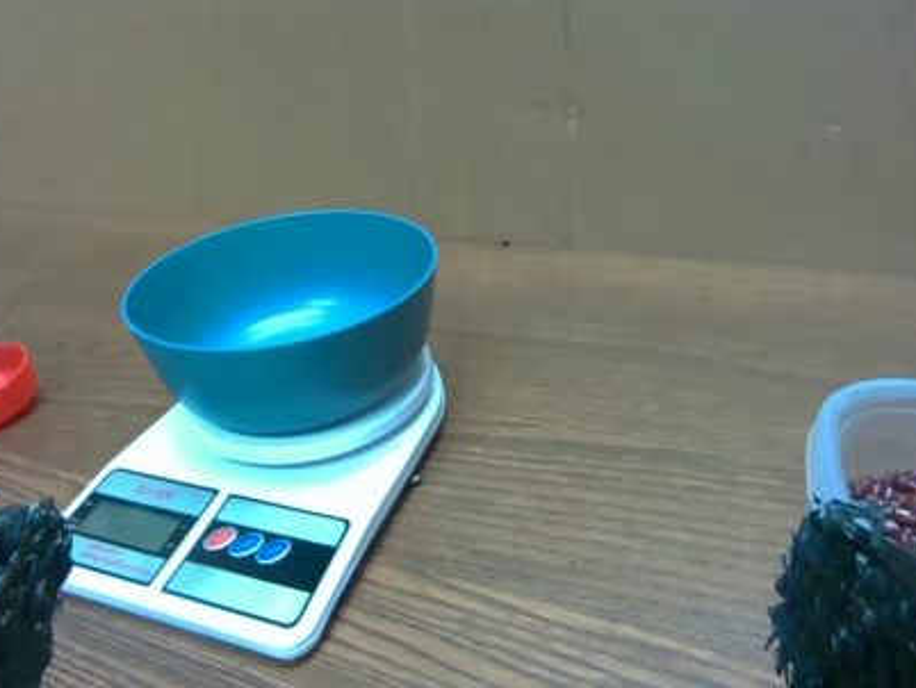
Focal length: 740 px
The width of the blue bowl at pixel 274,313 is 14cm.
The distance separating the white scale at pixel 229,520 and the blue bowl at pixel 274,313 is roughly 15cm.
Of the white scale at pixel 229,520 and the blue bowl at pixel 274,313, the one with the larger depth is the blue bowl.
